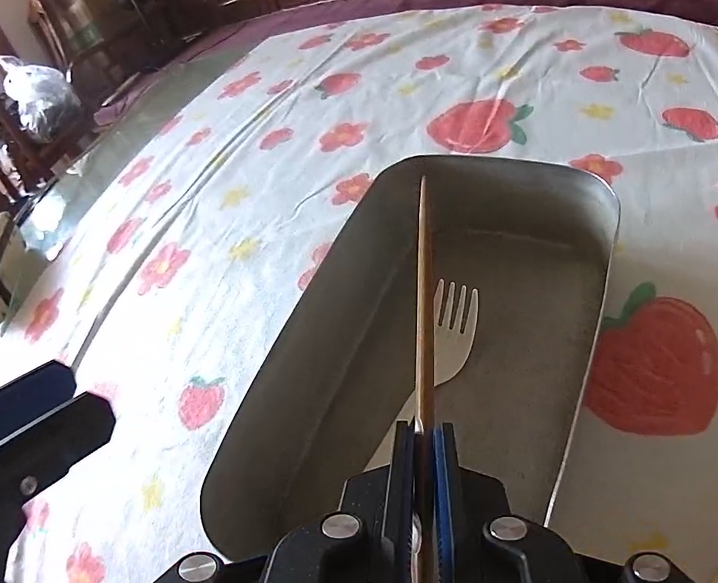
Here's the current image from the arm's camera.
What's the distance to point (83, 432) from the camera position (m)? The camera is 0.119 meters from point (83, 432).
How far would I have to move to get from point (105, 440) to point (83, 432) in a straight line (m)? My estimate is 0.009 meters.
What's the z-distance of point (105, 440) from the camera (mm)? Roughly 125 millimeters.
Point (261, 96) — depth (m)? Maybe 0.513 meters.
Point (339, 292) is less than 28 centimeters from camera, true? yep
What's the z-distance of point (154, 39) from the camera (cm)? Around 145.5 centimeters.
